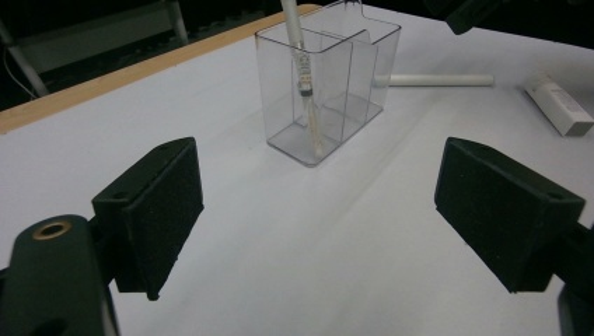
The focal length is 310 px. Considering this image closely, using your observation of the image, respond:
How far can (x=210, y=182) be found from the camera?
256 mm

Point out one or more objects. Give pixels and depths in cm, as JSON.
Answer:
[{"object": "stick", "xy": [301, 77], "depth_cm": 21.3}]

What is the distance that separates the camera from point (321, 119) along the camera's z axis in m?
0.236

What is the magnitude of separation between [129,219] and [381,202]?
0.199 metres

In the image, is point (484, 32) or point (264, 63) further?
point (484, 32)

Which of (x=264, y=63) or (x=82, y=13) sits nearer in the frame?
(x=264, y=63)

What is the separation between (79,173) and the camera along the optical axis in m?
0.268

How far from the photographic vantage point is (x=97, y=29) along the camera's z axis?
4.719 feet

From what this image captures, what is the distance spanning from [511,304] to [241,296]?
6.26 inches

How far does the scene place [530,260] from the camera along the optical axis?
7.3 cm

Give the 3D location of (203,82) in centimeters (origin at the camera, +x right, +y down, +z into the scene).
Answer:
(-11.7, -10.7, 38.1)

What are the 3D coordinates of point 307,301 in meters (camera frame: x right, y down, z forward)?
(0.006, 0.079, 0.180)

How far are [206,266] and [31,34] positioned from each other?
5.529 ft

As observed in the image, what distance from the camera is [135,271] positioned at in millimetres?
70

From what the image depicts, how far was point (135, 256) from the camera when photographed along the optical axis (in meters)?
0.068

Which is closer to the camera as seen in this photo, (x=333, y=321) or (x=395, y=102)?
(x=333, y=321)

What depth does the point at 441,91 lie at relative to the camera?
0.357 m

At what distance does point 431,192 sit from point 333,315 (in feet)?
0.418
